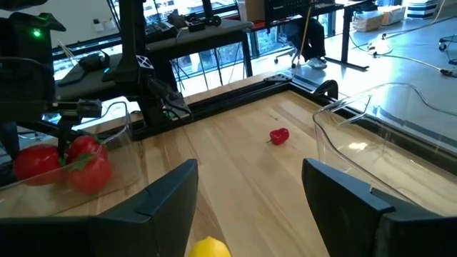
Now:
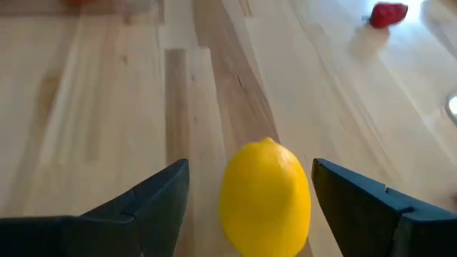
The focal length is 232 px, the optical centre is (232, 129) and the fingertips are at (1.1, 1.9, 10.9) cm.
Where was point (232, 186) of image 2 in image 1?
out of view
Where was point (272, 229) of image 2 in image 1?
out of view
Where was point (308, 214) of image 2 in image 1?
out of view
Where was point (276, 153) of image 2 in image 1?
[210, 246]
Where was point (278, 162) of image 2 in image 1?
[210, 252]
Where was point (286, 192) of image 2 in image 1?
out of view
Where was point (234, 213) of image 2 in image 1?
out of view
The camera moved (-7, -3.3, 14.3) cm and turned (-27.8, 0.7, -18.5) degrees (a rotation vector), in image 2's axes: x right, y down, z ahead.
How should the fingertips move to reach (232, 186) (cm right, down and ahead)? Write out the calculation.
In image 1: out of view, so can't triangulate
Estimated depth ≈ 12.2 cm
Right of the camera = (x - centre x) · depth / focal length = (232 - 232) · 12.2 / 232 = 0.0 cm
Down from the camera = (y - centre y) · depth / focal length = (186 - 129) · 12.2 / 232 = 3.0 cm
Offset = (right, down, depth) - fingertips = (0.0, 3.0, 12.2) - (1.1, 1.9, 10.9) = (-1.1, 1.1, 1.3) cm
Would closing now pinch that exact spot? maybe
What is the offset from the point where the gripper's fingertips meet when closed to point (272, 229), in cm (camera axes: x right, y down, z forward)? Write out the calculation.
In image 1: out of view, so can't triangulate
Estimated depth ≈ 11.3 cm
Right of the camera = (x - centre x) · depth / focal length = (272 - 232) · 11.3 / 232 = 1.9 cm
Down from the camera = (y - centre y) · depth / focal length = (229 - 129) · 11.3 / 232 = 4.9 cm
Offset = (right, down, depth) - fingertips = (1.9, 4.9, 11.3) - (1.1, 1.9, 10.9) = (0.8, 3.0, 0.4) cm
Would closing now pinch that exact spot? no
